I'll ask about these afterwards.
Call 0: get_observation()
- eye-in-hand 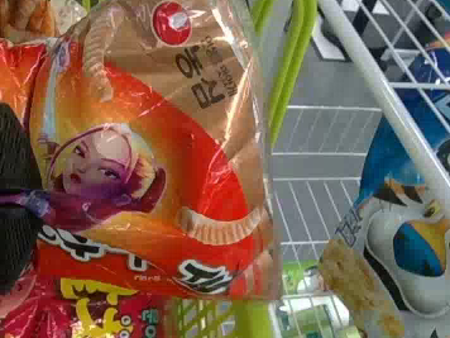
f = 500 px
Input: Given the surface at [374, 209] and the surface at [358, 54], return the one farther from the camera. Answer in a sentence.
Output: The surface at [374, 209] is farther.
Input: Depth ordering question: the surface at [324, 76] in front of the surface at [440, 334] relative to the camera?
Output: nope
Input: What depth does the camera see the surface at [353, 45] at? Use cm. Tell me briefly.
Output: Looks like 33.7 cm.
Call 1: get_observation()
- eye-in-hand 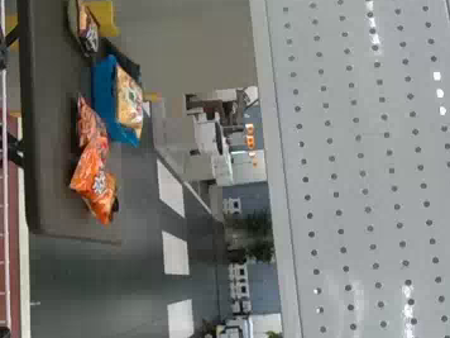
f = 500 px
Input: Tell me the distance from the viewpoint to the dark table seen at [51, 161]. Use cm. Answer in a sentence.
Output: It's 122.9 cm away.
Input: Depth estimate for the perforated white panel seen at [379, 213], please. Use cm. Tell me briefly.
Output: Looks like 42.9 cm.
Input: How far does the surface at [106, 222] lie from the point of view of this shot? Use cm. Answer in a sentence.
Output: I'd estimate 150.2 cm.
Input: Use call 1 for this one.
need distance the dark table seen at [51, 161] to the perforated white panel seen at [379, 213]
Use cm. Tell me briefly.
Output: Estimated: 98.1 cm.
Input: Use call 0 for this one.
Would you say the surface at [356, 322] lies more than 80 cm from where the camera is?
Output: nope
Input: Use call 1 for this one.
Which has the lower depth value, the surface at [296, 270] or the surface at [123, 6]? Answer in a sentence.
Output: The surface at [296, 270] is the nearer one.
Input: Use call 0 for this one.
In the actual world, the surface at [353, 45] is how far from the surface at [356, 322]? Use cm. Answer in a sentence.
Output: My estimate is 31.5 cm.
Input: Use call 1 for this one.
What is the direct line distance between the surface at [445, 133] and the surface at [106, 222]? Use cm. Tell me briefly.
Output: About 121.3 cm apart.
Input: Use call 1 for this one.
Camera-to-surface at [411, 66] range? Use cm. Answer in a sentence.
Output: I'd estimate 45.3 cm.
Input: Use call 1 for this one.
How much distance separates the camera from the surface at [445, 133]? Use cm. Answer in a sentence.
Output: It's about 43.9 cm away.
